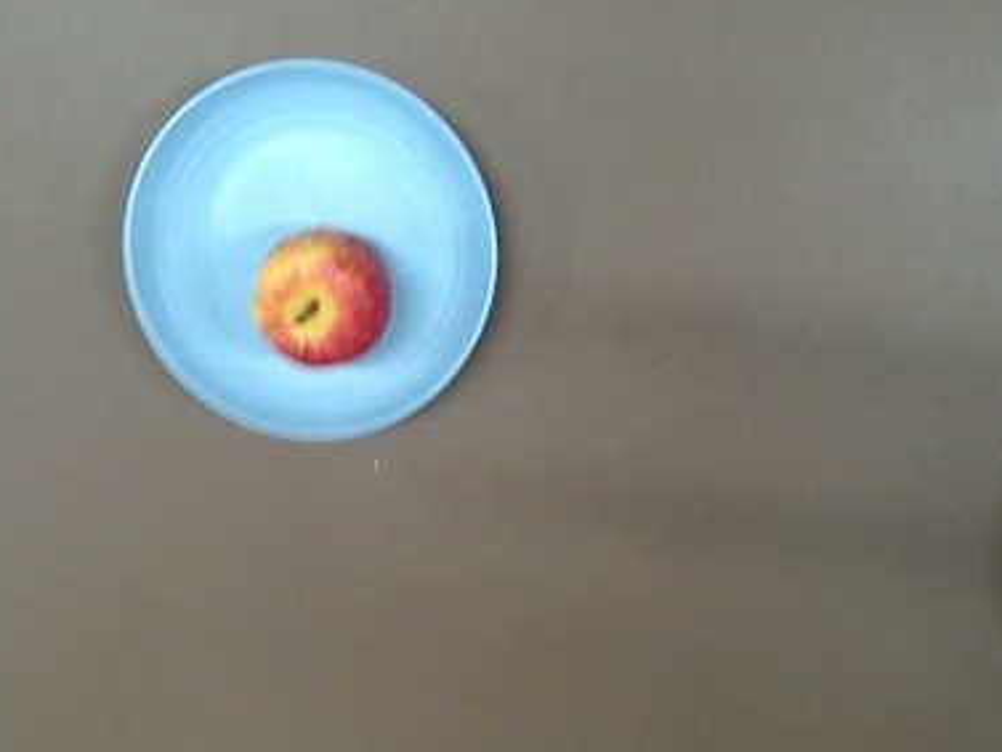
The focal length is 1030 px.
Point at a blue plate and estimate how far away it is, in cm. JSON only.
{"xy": [288, 147], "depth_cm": 55.2}
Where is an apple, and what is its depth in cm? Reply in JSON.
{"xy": [325, 288], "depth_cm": 51.7}
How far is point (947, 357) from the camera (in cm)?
59.9
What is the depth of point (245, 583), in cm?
63.1
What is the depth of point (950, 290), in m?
0.59
